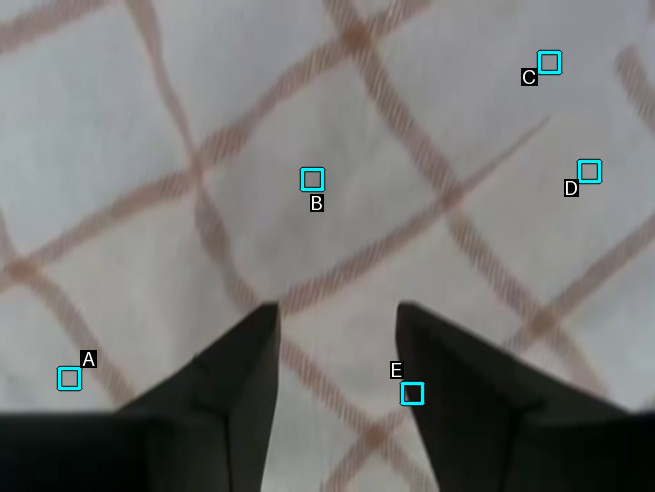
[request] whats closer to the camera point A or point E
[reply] Point E.
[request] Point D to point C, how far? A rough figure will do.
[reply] 4cm.
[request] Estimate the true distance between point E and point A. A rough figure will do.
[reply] 11cm.
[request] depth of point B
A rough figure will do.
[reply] 14cm.
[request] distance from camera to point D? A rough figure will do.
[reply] 15cm.
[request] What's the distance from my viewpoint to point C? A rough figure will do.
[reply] 14cm.
